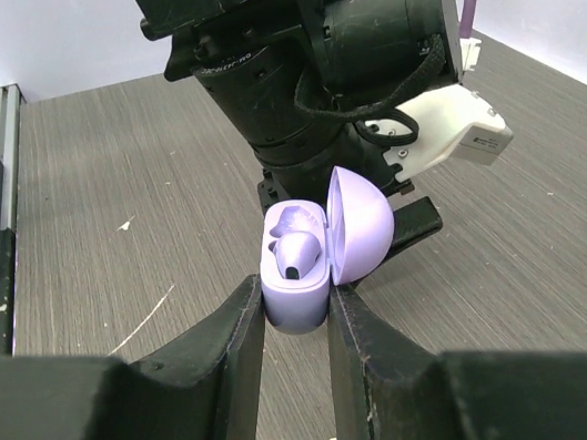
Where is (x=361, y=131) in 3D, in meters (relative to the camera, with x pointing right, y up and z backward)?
(0.041, 0.053, -0.262)

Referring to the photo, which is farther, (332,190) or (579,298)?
(579,298)

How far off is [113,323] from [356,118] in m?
0.256

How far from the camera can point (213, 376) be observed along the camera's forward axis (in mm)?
67

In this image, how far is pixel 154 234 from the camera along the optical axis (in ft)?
1.352

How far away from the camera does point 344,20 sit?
0.174 meters

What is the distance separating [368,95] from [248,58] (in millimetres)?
55

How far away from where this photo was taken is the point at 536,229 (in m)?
0.388

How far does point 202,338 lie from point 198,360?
1.3 cm

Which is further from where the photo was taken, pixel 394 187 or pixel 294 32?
pixel 394 187

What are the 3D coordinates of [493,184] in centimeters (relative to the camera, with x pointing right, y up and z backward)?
(20.2, 3.6, -43.7)

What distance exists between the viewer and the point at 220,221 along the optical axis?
0.420 metres

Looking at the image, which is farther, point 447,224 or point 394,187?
point 447,224

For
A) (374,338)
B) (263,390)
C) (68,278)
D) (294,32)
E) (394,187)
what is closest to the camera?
(374,338)

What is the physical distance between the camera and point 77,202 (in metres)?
0.453

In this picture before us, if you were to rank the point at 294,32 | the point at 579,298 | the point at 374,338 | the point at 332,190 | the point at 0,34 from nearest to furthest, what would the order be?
the point at 374,338 < the point at 332,190 < the point at 294,32 < the point at 579,298 < the point at 0,34

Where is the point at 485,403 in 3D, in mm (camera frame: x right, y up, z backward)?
(14, -13, -31)

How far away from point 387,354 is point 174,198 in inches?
15.58

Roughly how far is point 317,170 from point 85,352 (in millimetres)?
227

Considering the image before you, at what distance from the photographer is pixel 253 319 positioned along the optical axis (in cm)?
11.0

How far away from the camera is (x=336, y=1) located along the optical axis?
0.572 ft

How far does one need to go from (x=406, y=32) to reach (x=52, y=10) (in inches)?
24.61

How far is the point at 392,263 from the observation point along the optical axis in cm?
36.9
